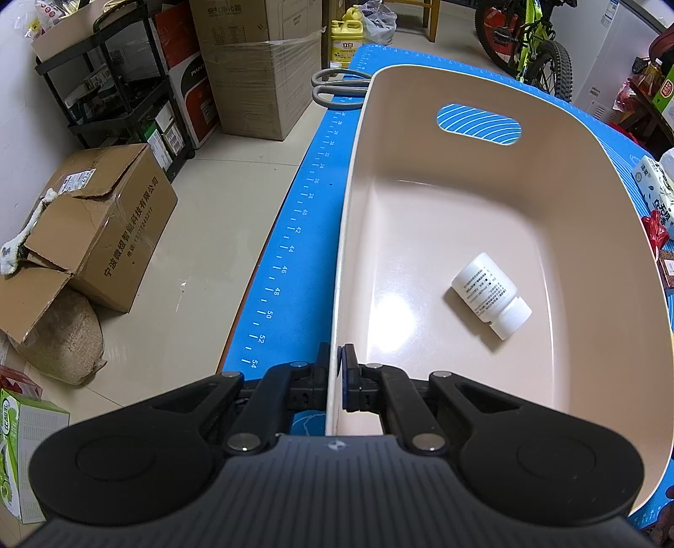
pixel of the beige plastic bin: 590,177
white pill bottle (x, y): 490,295
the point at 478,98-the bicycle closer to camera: The point at 478,98.
